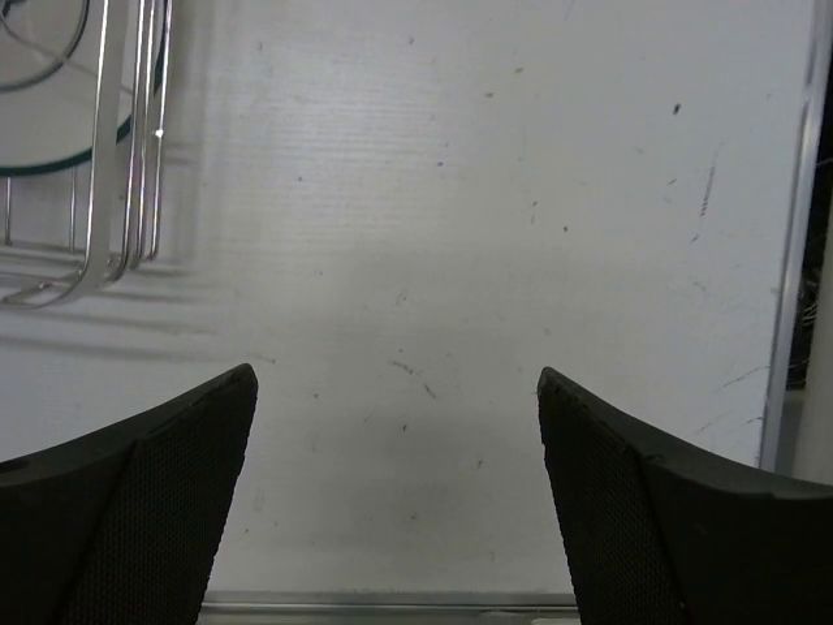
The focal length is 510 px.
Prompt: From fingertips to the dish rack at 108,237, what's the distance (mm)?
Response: 215 mm

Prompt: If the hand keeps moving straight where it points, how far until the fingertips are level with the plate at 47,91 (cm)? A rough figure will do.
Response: 18 cm

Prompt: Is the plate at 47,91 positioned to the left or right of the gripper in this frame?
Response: Left

